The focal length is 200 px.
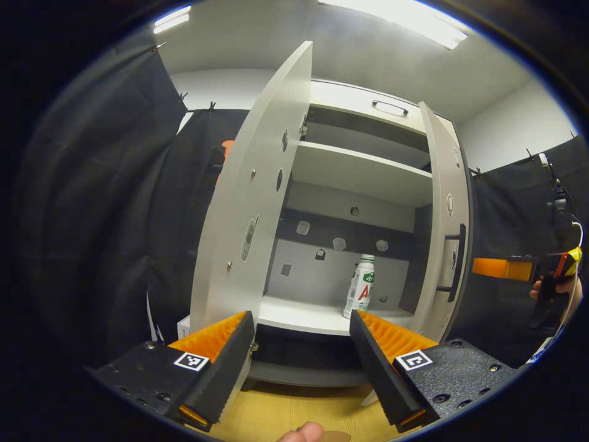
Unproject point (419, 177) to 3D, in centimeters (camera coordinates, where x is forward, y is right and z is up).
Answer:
(44.9, 34.1, 13.7)

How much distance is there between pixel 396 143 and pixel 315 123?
10.99 inches

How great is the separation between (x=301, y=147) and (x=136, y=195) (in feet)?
2.425

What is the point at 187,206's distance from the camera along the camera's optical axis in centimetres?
87.2

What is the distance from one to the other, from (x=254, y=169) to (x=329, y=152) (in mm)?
318

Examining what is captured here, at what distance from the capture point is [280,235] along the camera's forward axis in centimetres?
68.0

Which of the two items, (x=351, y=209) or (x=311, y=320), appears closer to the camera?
(x=311, y=320)

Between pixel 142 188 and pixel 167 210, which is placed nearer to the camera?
pixel 142 188

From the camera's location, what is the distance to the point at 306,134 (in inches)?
24.87

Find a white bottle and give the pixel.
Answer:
(361, 286)

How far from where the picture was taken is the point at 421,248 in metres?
0.588

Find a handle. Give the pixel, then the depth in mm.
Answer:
(388, 107), 463 mm

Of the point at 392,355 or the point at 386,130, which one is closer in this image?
the point at 392,355

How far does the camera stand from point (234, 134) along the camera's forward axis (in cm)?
96.9

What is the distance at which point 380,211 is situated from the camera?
67.8 cm

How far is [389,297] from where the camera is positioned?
0.639m

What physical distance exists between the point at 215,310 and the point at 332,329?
13.64 inches

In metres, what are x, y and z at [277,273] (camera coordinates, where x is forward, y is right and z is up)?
(0.663, -0.062, -0.208)

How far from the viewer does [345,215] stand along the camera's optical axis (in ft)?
2.236
